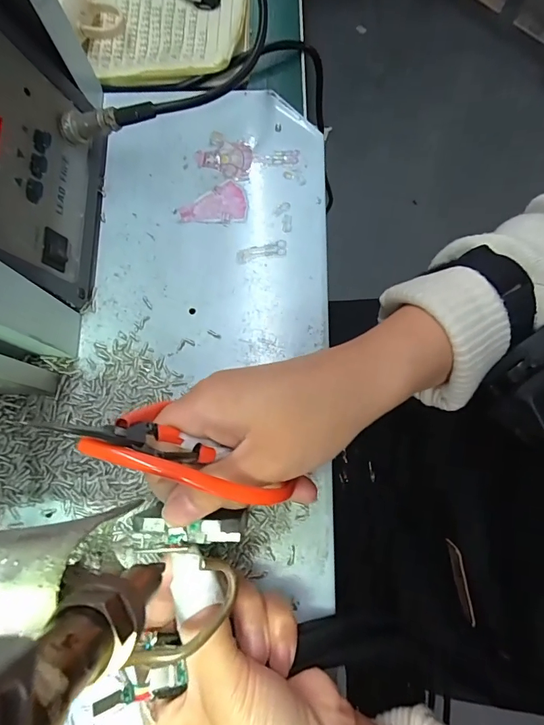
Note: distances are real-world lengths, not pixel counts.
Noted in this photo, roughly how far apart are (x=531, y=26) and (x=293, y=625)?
1.562 m

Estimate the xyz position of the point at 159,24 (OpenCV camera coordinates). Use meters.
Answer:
(-0.083, -0.251, 0.312)

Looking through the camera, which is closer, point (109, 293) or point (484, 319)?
point (484, 319)

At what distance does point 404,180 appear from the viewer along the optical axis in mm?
1627

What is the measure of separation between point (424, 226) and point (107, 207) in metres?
1.813

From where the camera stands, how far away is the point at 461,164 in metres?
1.537

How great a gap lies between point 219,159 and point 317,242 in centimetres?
8.7

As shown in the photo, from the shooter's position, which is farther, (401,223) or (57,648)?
(401,223)

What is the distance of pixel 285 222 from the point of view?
265mm

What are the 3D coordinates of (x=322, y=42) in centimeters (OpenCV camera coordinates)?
(15.7, -99.6, 129.5)

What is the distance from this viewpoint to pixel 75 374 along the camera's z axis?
9.82 inches

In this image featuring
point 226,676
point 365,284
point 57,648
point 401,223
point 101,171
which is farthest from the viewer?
point 365,284

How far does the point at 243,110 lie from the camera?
28.2 cm

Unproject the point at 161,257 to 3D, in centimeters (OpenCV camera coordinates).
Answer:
(-6.9, -6.6, 26.4)

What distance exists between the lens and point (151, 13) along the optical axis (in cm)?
31.4

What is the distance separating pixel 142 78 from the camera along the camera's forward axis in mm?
296

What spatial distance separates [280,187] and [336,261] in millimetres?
1758

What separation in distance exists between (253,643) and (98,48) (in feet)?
1.280

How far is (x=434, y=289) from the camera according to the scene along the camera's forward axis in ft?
0.691

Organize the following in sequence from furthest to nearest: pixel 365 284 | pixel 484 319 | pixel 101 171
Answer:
pixel 365 284, pixel 101 171, pixel 484 319

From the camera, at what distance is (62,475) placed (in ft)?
0.782

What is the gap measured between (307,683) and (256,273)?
208 millimetres

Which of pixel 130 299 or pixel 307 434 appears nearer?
pixel 307 434
